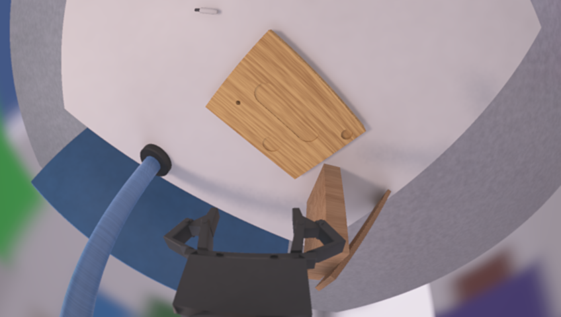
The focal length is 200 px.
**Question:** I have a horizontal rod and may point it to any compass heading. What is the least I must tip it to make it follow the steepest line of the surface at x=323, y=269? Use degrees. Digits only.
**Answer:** 0

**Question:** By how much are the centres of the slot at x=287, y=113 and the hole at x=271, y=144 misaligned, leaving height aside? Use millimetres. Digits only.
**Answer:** 65

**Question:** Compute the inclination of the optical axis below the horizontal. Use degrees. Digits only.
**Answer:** 52

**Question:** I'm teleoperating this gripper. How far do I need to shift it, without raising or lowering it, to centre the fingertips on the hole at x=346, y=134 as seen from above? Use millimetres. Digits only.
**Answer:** 111

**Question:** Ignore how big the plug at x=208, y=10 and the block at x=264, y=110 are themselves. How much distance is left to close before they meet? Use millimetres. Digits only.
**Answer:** 80

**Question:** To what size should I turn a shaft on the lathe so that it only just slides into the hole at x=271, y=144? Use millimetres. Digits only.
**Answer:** 32

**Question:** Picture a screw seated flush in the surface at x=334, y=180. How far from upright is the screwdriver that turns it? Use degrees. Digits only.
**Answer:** 90

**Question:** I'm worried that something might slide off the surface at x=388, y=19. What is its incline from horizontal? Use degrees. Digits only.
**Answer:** 0

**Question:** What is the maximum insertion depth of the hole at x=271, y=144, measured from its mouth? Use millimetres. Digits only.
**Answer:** 3

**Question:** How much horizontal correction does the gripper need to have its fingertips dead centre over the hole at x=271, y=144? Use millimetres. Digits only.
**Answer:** 64

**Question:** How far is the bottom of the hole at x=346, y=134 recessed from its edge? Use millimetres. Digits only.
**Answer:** 7

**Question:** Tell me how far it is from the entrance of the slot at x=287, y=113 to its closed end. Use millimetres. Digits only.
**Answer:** 3

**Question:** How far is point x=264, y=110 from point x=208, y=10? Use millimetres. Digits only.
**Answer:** 184

